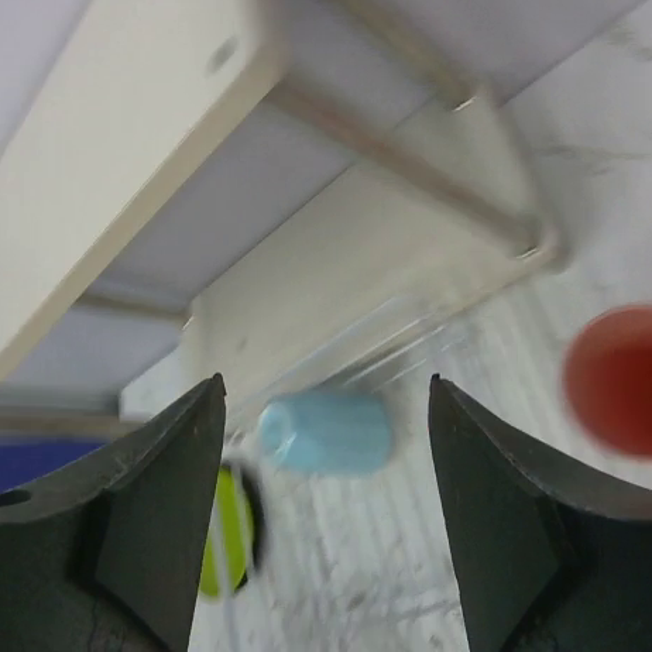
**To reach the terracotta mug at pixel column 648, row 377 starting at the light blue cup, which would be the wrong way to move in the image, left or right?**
left

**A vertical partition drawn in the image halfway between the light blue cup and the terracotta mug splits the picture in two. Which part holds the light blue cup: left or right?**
left

